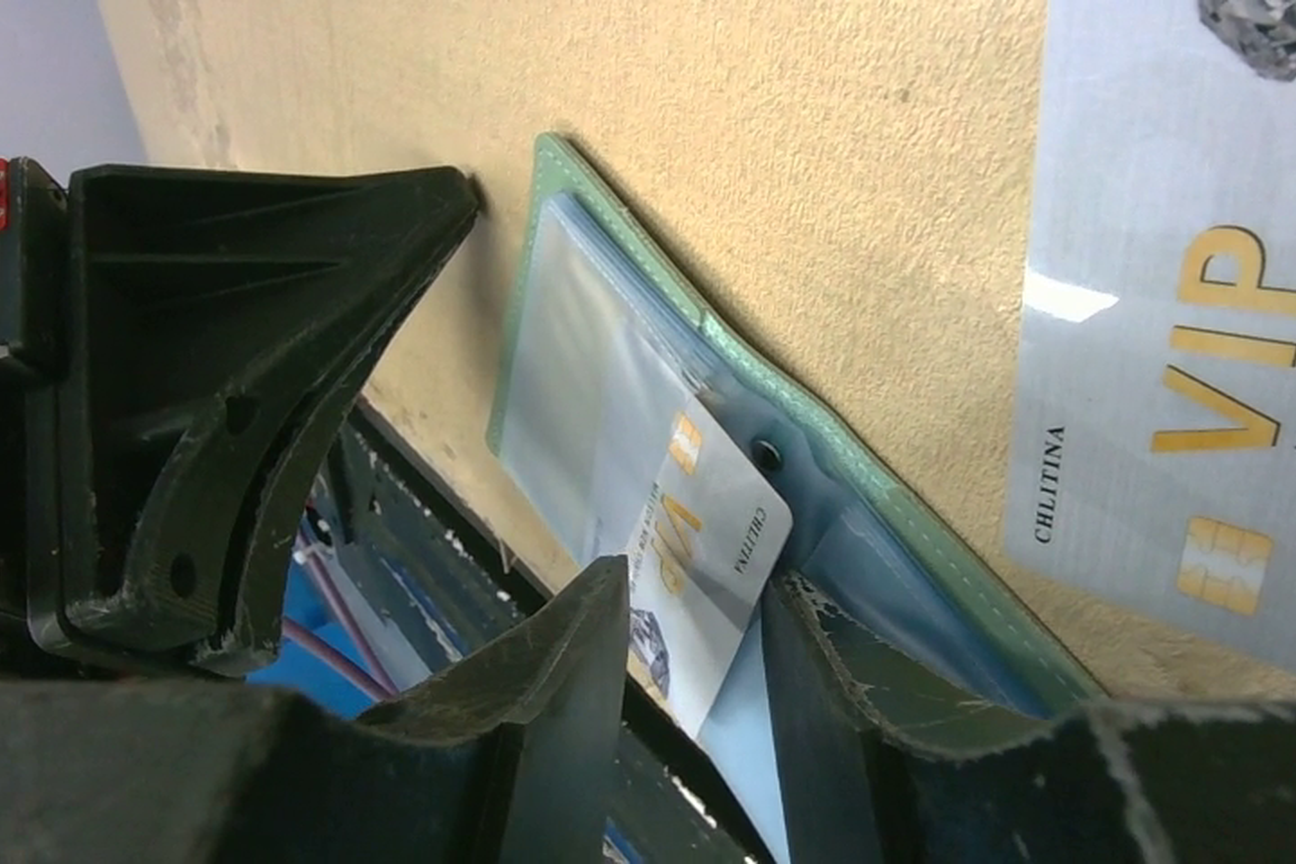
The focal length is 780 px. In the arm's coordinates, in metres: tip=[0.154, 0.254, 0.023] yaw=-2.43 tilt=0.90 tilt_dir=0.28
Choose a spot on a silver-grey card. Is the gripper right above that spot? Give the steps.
Silver-grey card: at (1239, 342)
Spot straight below the gripper: (721, 565)
Error right in the picture ≈ 0.069 m
Error up in the picture ≈ 0.063 m
Picture right, in the arm's axes = (cos(yaw), sin(yaw)) = (cos(-2.43), sin(-2.43)) = (-0.757, -0.653)
Picture up, in the arm's axes = (-sin(yaw), cos(yaw)) = (0.653, -0.757)
Move = error right × picture right + error up × picture up = 0.069 × (-0.757, -0.653) + 0.063 × (0.653, -0.757) = (-0.011, -0.093) m
Goal = tip + move = (0.154, 0.254) + (-0.011, -0.093) = (0.143, 0.161) m
Length of the move = √((-0.011)² + (-0.093)²) = 0.094 m
Lined up (within 0.02 m)? 0.094 ≥ 0.02, so no
